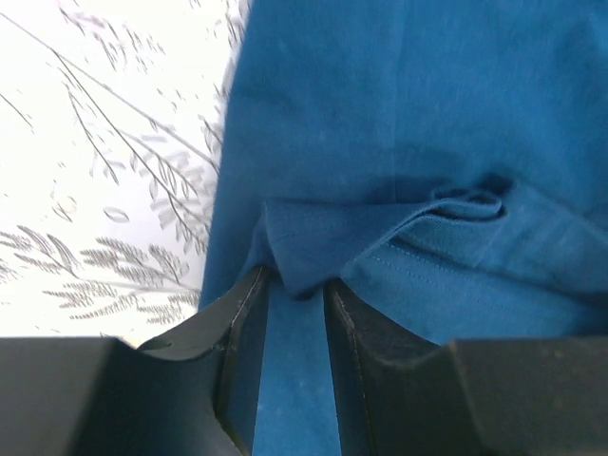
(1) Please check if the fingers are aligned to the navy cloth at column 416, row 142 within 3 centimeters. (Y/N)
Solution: N
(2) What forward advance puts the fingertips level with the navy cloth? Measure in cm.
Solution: 3.6
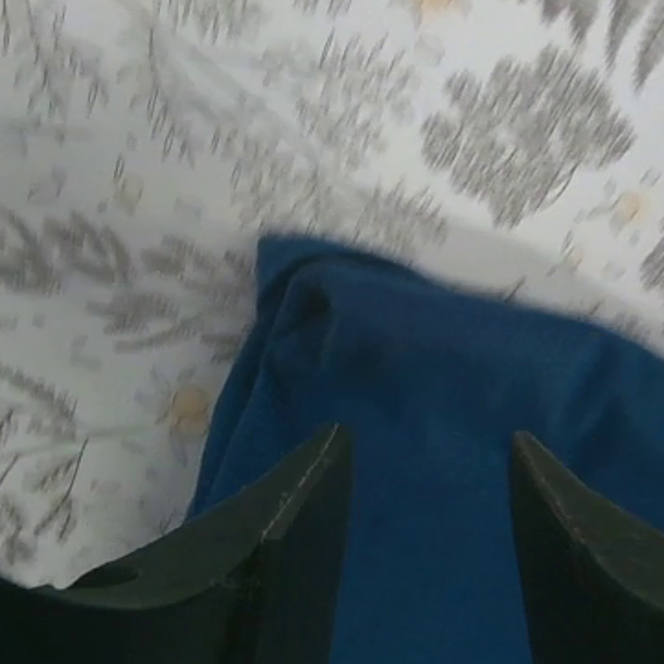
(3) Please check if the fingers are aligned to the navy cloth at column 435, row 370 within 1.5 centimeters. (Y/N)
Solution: N
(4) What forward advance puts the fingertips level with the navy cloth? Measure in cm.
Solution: 4.3
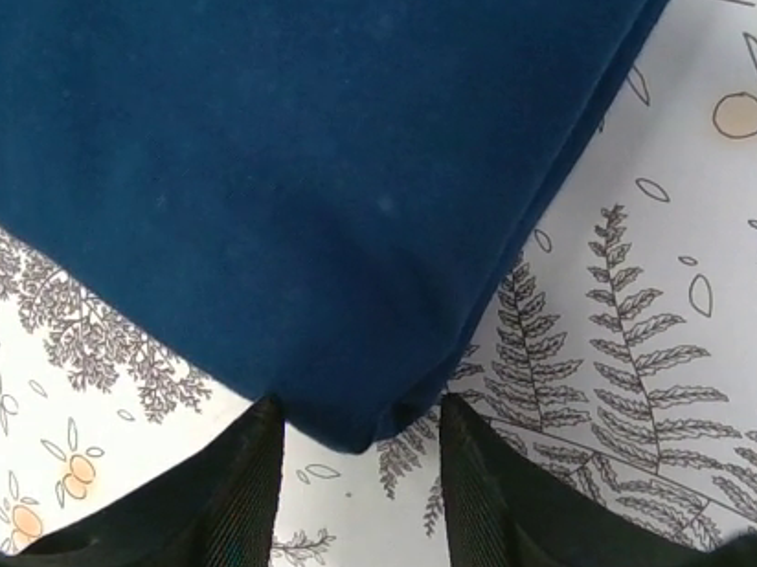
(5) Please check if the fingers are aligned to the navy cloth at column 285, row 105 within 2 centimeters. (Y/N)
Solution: N
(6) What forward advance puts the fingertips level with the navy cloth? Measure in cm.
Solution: 4.4
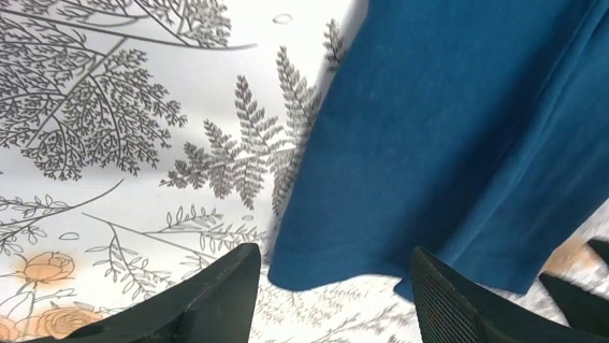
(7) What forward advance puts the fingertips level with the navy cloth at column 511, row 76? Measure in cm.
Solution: 7.6
